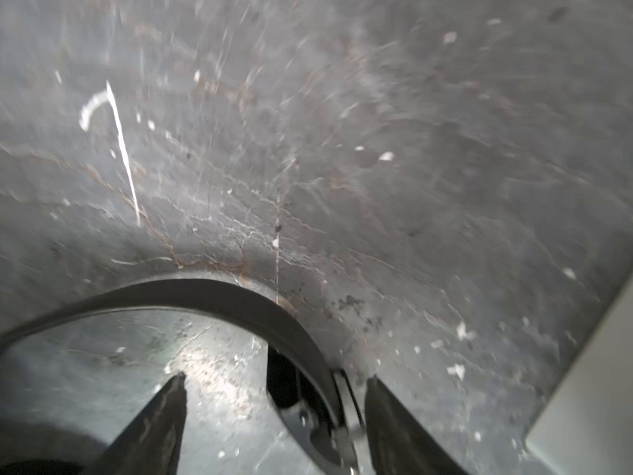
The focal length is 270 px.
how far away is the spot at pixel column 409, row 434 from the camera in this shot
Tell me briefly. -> Estimated at 7.1 cm.
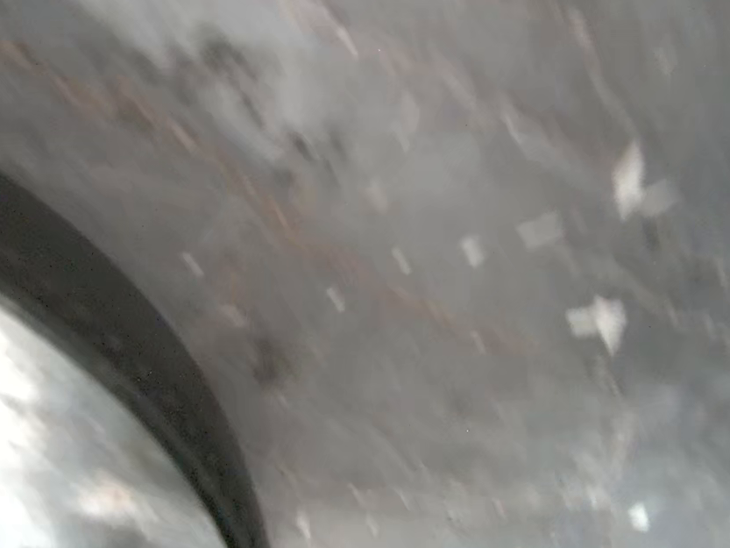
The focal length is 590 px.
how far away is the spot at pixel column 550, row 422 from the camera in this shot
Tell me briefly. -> Estimated at 12.0 cm.
